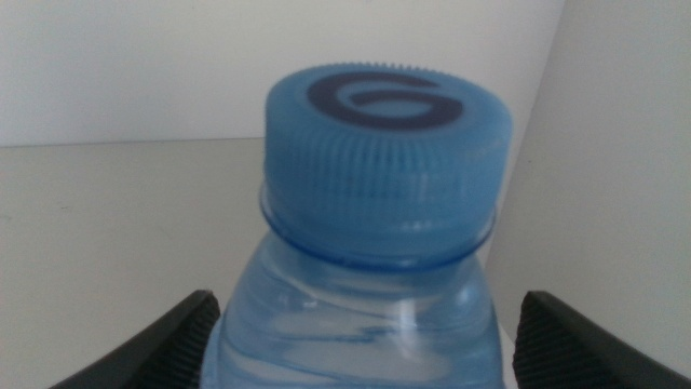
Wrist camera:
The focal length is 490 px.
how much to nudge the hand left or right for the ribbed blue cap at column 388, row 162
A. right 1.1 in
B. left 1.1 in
A
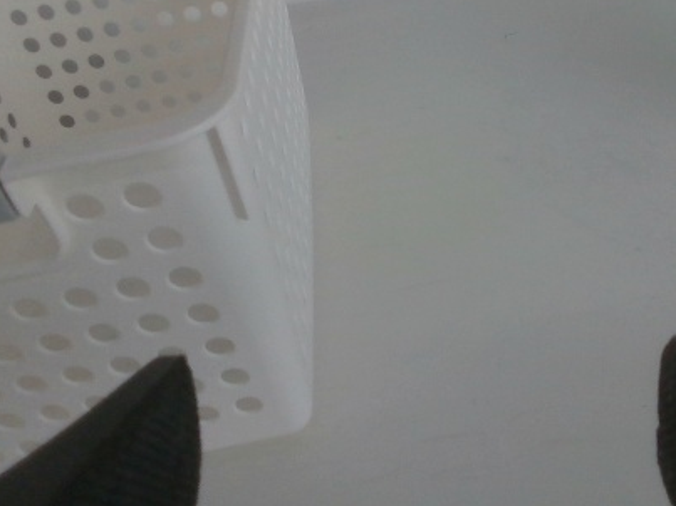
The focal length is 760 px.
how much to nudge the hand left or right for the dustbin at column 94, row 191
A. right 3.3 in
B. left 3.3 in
B
